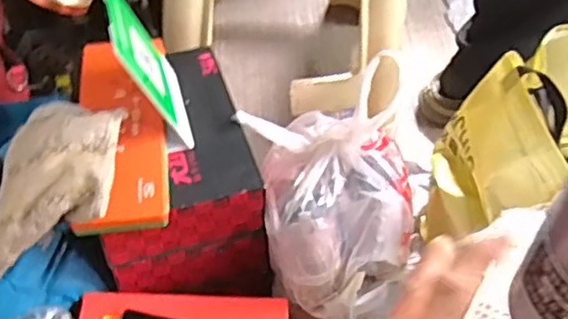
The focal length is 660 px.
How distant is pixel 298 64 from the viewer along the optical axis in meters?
1.073

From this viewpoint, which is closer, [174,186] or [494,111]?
[174,186]

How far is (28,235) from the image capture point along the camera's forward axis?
22.24 inches

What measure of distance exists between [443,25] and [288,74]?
0.283 meters

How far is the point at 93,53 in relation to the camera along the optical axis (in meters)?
0.696

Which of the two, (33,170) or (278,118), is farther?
(278,118)

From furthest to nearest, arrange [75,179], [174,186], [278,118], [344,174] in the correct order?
[278,118], [344,174], [174,186], [75,179]

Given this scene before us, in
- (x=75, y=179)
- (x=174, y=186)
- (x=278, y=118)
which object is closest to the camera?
(x=75, y=179)

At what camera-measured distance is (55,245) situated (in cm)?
65.6

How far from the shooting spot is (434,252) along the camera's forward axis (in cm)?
36.5

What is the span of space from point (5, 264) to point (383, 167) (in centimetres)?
38.6

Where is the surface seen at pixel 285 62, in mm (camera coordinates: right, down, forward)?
(2, -158, 1073)

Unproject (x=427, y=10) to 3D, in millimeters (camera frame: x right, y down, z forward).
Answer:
(247, -256, 1141)

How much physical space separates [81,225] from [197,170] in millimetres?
128

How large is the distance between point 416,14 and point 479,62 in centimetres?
29.3

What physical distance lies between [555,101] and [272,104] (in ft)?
1.434

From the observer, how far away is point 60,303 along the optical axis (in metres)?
0.663

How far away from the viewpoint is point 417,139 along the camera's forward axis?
0.948 metres

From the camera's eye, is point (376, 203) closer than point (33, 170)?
No

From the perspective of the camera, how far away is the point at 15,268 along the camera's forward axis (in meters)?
0.603

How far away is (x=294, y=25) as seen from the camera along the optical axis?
1102 millimetres

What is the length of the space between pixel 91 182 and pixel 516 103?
42.9 cm

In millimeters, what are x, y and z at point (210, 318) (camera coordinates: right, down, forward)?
(-74, 161, 661)
